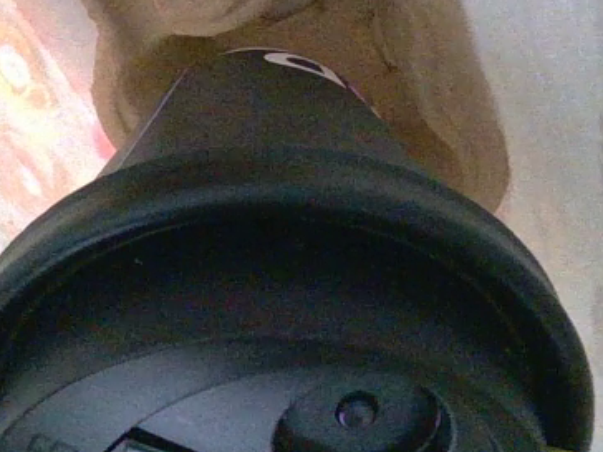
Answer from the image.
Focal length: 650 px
1. Guess how far the surface at column 173, row 393 is from the lens.
Measured from the camera, the surface at column 173, row 393 is 6.9 cm away.
2. How much distance separates the camera from the surface at column 53, row 272?
The distance from the camera to the surface at column 53, row 272 is 7.4 cm.
3. Please tell me the depth of the surface at column 337, row 50 as seen from the camera.
The range from the camera to the surface at column 337, row 50 is 19.9 cm.
4. is the surface at column 189, row 302 further away than 10 cm from cam
nope
5. Tell me the distance from the camera to the surface at column 380, row 355.
The surface at column 380, row 355 has a depth from the camera of 6.7 cm.
6. Does the surface at column 290, row 360 sit beyond the 10 cm mark from the camera?
nope
